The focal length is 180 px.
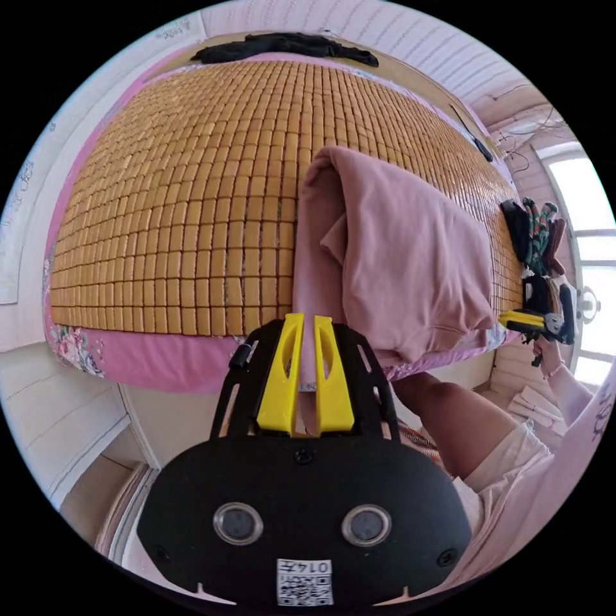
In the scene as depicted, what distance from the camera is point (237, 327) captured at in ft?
0.717

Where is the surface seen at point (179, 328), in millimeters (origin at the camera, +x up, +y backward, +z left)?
(-19, -204, 178)

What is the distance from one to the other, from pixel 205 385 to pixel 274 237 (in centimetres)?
23.1

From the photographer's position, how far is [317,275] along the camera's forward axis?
0.227 metres

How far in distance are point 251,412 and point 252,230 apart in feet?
0.714

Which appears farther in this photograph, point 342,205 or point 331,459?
point 342,205

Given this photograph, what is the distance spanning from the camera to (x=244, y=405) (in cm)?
6.5

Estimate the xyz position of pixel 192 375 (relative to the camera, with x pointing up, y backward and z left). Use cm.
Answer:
(-8.7, -21.7, 17.0)

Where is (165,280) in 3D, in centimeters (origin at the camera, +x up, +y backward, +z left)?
(4.6, -19.4, 19.8)

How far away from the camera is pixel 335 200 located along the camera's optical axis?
219 mm

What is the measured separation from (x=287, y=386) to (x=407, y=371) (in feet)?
0.967

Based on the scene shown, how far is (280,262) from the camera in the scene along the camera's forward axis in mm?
225

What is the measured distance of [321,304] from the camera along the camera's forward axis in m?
0.230

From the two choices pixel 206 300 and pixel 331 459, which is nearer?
pixel 331 459

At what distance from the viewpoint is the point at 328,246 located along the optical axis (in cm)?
21.9

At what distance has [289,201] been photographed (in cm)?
21.9

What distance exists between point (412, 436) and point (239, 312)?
22.90 inches

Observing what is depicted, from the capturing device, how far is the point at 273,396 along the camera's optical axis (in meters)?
0.069

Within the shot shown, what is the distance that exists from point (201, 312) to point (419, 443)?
63.4 centimetres

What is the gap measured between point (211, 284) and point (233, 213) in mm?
98
